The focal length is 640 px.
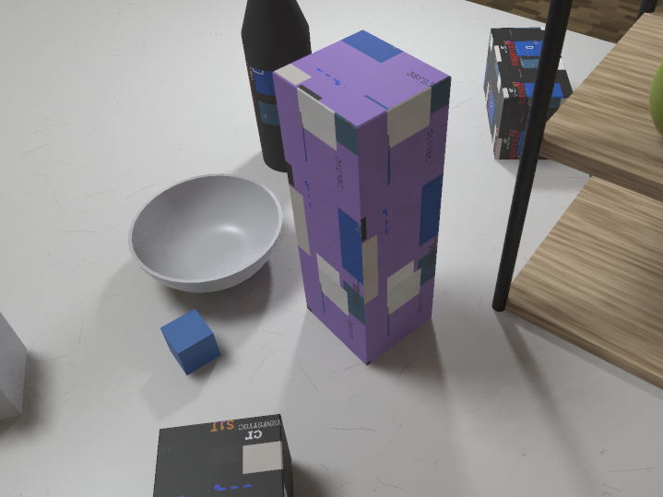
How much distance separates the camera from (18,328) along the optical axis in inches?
20.64

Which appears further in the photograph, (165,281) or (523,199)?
(165,281)

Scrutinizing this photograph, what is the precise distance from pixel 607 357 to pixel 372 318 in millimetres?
177

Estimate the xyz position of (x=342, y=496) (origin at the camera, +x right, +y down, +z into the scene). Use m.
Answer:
(0.007, 0.160, 0.413)

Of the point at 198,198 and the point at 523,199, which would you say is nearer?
the point at 523,199

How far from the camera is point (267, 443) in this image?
14.66 inches

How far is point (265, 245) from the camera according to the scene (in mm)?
552

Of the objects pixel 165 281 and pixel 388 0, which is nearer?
pixel 165 281

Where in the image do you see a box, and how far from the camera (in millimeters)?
(365, 185), 350 millimeters

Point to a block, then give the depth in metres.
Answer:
(191, 341), 0.468 metres

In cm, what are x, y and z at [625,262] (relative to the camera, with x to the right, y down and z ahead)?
(24.0, 1.1, 51.6)

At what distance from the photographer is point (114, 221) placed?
0.605m

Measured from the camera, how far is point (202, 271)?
0.549 meters

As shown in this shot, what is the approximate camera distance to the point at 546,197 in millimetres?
590

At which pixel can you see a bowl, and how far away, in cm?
(206, 232), 58.0 cm

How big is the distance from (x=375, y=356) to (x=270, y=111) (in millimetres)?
250

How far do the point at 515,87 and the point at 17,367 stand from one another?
19.02 inches

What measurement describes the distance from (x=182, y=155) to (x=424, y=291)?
1.068 ft

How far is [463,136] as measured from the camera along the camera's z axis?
0.661 meters

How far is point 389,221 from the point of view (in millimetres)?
387
